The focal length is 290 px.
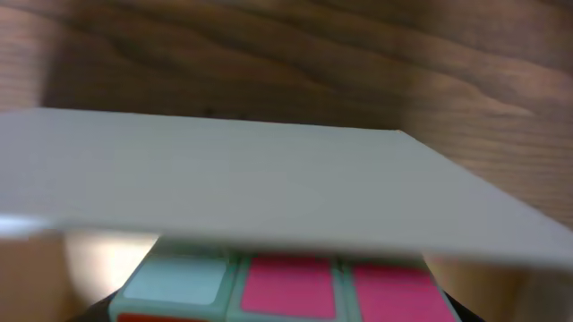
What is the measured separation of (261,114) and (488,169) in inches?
4.96

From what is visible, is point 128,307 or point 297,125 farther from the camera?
point 297,125

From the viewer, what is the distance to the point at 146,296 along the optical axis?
0.06 m

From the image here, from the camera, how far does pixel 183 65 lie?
140 mm

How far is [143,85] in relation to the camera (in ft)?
0.47

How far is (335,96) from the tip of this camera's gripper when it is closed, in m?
0.09

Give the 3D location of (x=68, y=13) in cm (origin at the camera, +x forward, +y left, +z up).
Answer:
(13.3, 10.0, 6.8)

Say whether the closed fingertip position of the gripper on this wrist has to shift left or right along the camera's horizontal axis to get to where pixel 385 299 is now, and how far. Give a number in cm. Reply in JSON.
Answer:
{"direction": "right", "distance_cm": 2.1}

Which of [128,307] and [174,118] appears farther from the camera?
[174,118]

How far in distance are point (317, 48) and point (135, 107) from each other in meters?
0.10

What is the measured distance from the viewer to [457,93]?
0.14 m

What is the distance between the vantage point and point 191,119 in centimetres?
14.0

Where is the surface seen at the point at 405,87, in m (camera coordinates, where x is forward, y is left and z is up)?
(0.143, -0.060, 0.036)

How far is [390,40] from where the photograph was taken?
0.449 feet

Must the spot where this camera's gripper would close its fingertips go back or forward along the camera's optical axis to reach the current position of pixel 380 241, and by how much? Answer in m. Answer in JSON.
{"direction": "back", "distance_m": 0.036}

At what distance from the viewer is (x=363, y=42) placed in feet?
0.45

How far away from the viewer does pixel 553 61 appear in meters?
0.14

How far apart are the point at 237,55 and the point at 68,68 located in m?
0.08

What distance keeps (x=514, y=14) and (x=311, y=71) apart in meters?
0.10

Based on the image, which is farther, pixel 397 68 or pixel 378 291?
pixel 397 68

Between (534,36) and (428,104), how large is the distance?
56 mm

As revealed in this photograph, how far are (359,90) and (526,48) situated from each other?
8.2cm

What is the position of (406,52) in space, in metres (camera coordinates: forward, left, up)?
(0.138, -0.058, 0.051)

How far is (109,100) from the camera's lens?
14.5 cm

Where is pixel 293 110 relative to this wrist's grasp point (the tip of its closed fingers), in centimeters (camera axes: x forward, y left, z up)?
(5.2, -0.5, 6.0)
